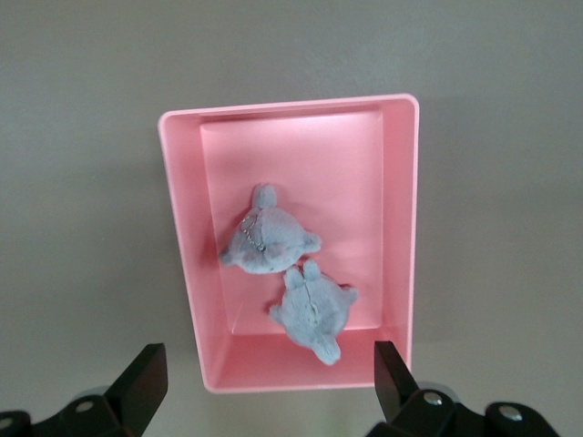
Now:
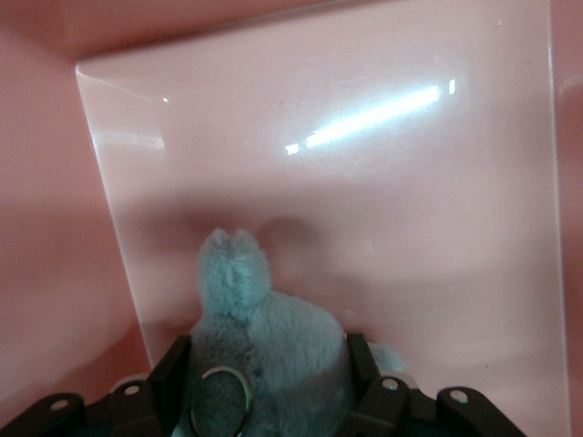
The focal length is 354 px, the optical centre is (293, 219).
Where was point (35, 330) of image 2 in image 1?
[195, 222]
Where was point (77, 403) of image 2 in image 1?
on the gripper
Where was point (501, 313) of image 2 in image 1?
[360, 237]
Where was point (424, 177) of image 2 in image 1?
[334, 181]
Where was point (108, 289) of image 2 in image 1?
[207, 213]
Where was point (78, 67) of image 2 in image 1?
[202, 126]
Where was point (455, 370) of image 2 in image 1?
[340, 258]
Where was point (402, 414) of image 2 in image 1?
on the gripper
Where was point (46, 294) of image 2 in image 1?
[196, 211]
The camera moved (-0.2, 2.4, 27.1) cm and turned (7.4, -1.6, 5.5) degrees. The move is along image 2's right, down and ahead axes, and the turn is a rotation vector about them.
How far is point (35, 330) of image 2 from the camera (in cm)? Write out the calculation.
Same point in image 1: (195, 222)
Lens distortion: small
Corrected for the turn = (195, 222) rotated by (-7.4, 1.6, -5.5) degrees = (207, 277)
Parallax in x = 207 − 35 = 172 px
Pixels from centre = 207 − 293 = -86 px
Depth = (focal length × move right − pixels from centre × move ahead) ÷ parallax = (354 × (-0.2) − (-86) × 27.1) ÷ 172 = (-70.8 − (-2330.6)) ÷ 172 = 2259.8 ÷ 172 = 13.1 cm
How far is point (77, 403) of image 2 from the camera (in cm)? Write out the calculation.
Same point in image 1: it moves with the camera, so can't triangulate
Estimated depth ≈ 10.4 cm
